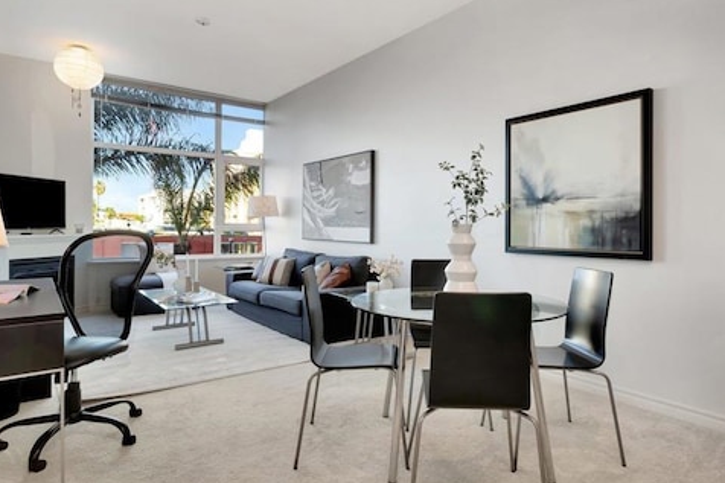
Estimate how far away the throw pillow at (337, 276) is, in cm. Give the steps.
Edges: (319, 283), (351, 272)
Real span: about 32.8 cm
Span in the image = sqrt((351 - 319)^2 + (283 - 272)^2) = 34 px
Focal length: about 480 px
Depth = focal length * real span / span in the image = 480 * 32.8 / 34 = 463.1 cm
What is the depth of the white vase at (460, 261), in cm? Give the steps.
Edges: (461, 223), (460, 291)
Real span: about 34.1 cm
Span in the image = sqrt((461 - 460)^2 + (291 - 223)^2) = 68 px
Depth = focal length * real span / span in the image = 480 * 34.1 / 68 = 240.7 cm
